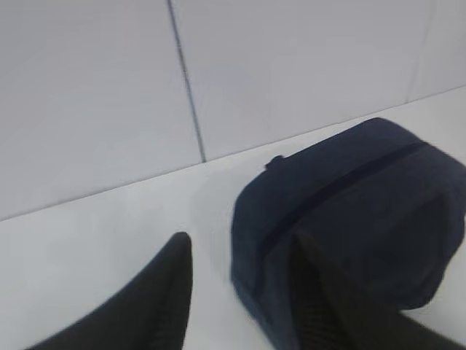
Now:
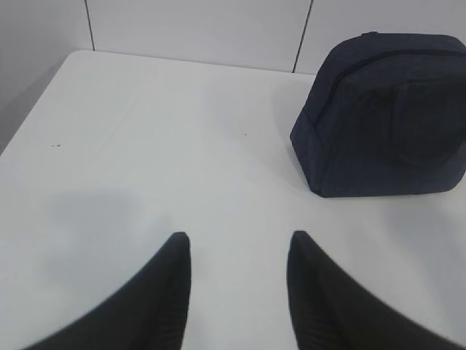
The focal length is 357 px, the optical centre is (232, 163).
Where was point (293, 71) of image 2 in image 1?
[204, 160]
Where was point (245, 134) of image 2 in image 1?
hidden
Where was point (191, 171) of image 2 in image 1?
out of view
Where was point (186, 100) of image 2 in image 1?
[74, 293]
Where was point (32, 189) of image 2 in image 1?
out of view
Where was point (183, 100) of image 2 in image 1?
[70, 293]
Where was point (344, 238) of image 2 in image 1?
out of view
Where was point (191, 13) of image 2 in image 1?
[44, 157]
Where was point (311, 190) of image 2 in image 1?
out of view
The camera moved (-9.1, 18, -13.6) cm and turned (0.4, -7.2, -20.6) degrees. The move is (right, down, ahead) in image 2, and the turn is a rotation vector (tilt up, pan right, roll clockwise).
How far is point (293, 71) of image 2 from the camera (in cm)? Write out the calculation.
Same point in image 1: (204, 160)
Lens distortion: small
Without the rotation = (204, 160) rotated by (-0.4, 7.2, 20.6) degrees = (250, 161)
Parallax in y = 161 - 71 = 90 px
Pixels from centre = 161 - 163 = -2 px
Depth = (focal length * move down - pixels from centre * move ahead) / parallax = (357 * 18 - (-2) * (-13.6)) / 90 = (6426 - 27.2) / 90 = 6398.8 / 90 = 71.1 cm
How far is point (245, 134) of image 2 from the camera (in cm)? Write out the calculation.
Same point in image 1: hidden, so can't triangulate
Depth by eye: about 50.2 cm
